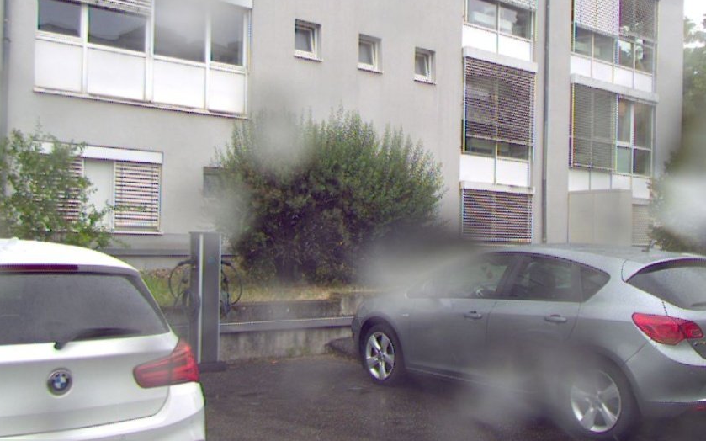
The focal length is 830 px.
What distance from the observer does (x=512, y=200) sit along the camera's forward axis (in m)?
22.6

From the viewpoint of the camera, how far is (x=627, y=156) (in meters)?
27.8

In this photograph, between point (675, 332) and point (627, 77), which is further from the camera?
point (627, 77)

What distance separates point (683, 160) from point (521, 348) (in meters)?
16.0

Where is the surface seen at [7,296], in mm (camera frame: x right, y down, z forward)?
(-1622, 344, 3908)

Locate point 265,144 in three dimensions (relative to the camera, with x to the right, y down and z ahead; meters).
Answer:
(-1.23, -1.03, 11.72)

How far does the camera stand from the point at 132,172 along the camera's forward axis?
48.8 ft

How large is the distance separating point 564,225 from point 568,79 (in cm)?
971

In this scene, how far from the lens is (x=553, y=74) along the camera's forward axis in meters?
22.7

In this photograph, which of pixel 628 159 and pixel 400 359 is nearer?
pixel 400 359

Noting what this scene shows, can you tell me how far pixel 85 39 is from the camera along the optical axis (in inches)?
569

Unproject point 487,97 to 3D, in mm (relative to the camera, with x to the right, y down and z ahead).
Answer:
(3428, -3010, 21141)

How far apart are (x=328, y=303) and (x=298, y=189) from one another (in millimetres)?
1784

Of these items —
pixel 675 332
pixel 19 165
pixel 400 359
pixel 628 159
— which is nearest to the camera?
pixel 675 332

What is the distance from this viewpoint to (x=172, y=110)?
15306mm

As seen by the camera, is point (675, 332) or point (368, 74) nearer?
point (675, 332)

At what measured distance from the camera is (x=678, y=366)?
625 cm

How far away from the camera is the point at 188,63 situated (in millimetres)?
15716

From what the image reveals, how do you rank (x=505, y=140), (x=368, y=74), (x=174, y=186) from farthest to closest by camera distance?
1. (x=505, y=140)
2. (x=368, y=74)
3. (x=174, y=186)

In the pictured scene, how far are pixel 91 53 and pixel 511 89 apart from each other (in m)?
11.5

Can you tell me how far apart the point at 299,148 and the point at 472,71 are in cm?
1024

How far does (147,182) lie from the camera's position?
596 inches

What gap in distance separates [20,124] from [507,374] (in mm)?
9728
